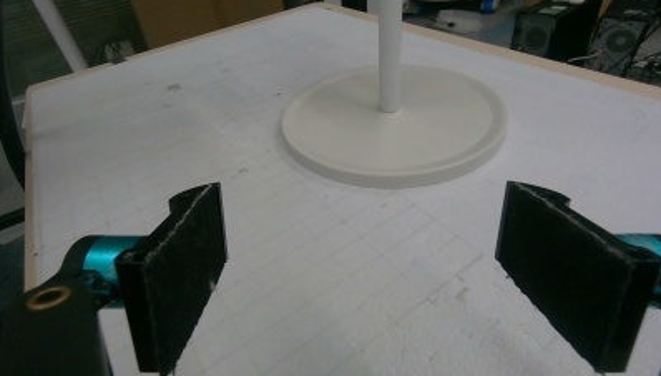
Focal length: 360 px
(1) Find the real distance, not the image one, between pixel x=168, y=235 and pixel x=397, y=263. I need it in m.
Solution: approximately 0.166 m
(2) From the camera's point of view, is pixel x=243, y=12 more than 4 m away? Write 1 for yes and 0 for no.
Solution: 0
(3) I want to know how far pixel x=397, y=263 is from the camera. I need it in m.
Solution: approximately 0.220 m
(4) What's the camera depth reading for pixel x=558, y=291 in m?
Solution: approximately 0.076 m
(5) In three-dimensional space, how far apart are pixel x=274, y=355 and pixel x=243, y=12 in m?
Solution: approximately 1.627 m
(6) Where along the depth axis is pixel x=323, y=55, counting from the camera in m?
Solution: approximately 0.503 m
